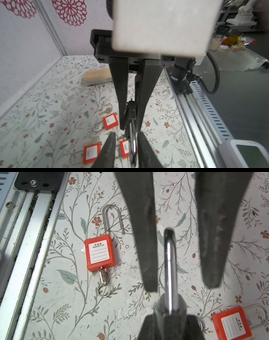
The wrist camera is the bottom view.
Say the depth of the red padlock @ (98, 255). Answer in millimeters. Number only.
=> 307
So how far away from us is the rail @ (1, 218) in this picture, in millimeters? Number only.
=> 350
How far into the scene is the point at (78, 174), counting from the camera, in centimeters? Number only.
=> 36.8
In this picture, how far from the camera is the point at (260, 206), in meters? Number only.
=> 0.330
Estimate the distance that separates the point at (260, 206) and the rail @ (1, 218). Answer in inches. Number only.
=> 18.4
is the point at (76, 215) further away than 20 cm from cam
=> yes
